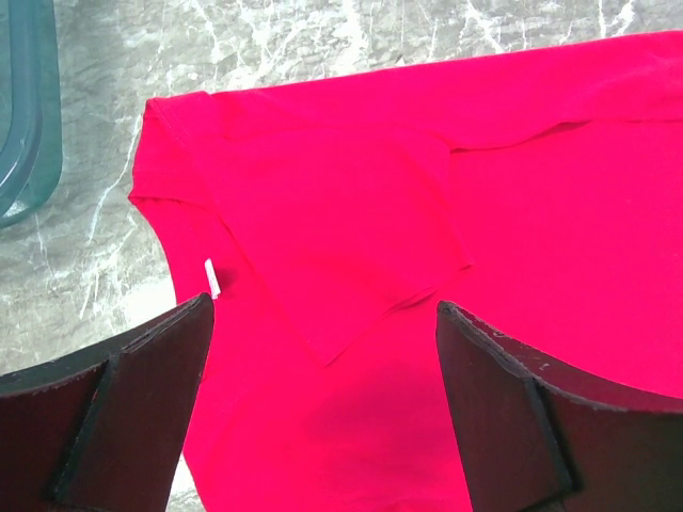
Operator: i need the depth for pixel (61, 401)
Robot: 7.1 cm
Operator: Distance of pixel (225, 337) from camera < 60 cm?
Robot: yes
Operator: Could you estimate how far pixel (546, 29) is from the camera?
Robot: 38.4 cm
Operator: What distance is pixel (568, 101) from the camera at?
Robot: 36.6 cm
